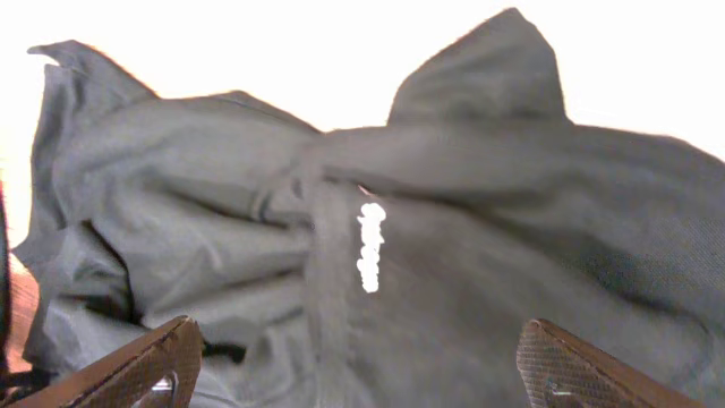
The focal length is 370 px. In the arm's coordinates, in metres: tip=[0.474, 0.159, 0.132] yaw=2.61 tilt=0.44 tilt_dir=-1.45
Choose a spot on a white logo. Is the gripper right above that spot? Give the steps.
White logo: pixel (374, 213)
Spot straight below the gripper: (421, 242)
Error right in the image ≈ -0.030 m
Error up in the image ≈ 0.016 m
Image right, in the arm's axes = (cos(yaw), sin(yaw)) = (cos(2.61), sin(2.61)) = (-0.862, 0.507)
Image up, in the arm's axes = (-sin(yaw), cos(yaw)) = (-0.507, -0.862)
Move = error right · image right + error up · image up = -0.030 · (-0.862, 0.507) + 0.016 · (-0.507, -0.862) = (0.018, -0.029) m
Goal = tip + move = (0.474, 0.159) + (0.018, -0.029) = (0.492, 0.130) m
Distance to move = √(0.018² + (-0.029)²) = 0.034 m
Lined up (within 0.02 m)? 0.034 ≥ 0.02, so no
